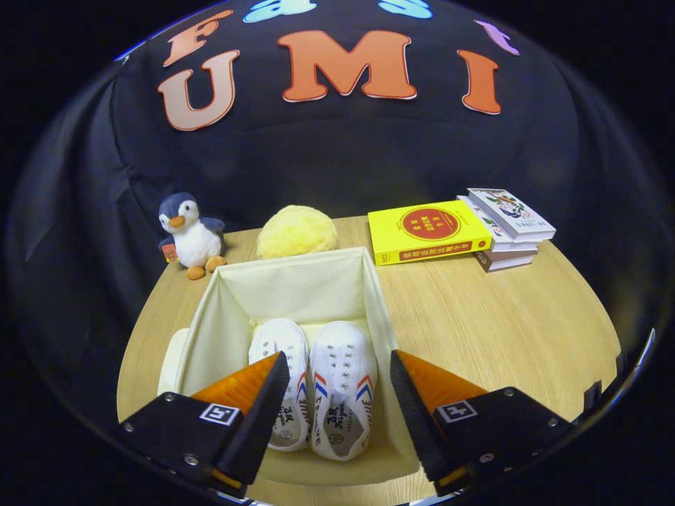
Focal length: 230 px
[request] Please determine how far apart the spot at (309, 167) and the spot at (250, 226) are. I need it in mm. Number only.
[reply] 318
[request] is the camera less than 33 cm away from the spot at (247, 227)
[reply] no
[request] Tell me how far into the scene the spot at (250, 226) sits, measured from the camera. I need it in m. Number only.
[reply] 0.765
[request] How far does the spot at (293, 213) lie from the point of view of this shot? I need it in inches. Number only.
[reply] 17.4
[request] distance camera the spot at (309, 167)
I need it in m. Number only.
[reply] 0.625
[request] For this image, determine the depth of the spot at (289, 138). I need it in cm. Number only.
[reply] 56.2
